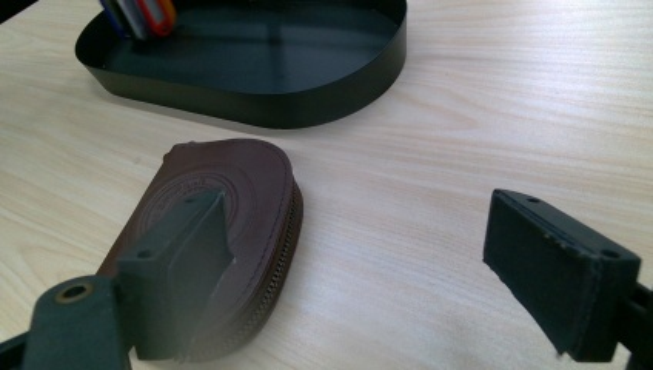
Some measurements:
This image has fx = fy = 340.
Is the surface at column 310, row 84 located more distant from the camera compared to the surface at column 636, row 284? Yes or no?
Yes.
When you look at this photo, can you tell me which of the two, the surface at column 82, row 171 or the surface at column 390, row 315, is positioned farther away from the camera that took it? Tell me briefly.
I think the surface at column 82, row 171.
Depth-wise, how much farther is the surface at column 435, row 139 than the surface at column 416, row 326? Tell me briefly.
Roughly 2.2 inches.
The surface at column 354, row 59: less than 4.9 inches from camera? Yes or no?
No.
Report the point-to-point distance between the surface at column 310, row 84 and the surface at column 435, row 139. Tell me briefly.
My estimate is 3.9 inches.
